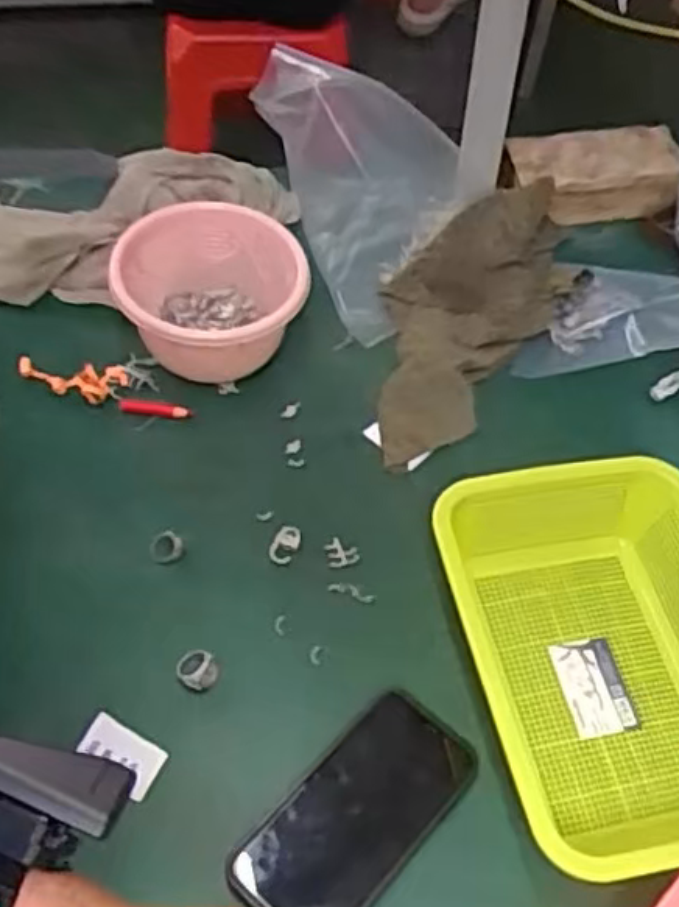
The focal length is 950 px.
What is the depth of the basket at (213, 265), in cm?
76.2
